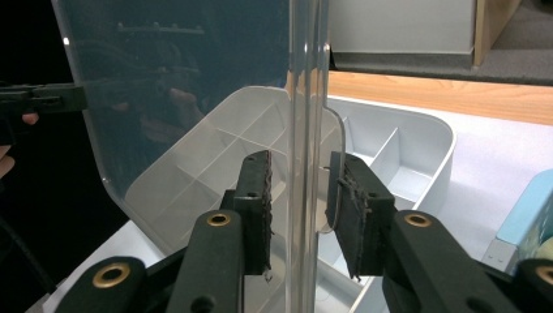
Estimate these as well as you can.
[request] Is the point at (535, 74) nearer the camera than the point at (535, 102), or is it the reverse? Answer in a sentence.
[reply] Checking the point at (535, 74) against the point at (535, 102), the one with less depth is the point at (535, 102).
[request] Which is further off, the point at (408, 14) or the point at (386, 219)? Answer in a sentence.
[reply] Ranking the point at (408, 14) and the point at (386, 219) by depth, the farther comes out as the point at (408, 14).
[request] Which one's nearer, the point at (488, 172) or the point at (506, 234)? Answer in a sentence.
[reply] From the camera's viewpoint, the closer of the point at (488, 172) and the point at (506, 234) is the point at (506, 234).
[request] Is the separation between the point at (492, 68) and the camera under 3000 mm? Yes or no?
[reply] Yes
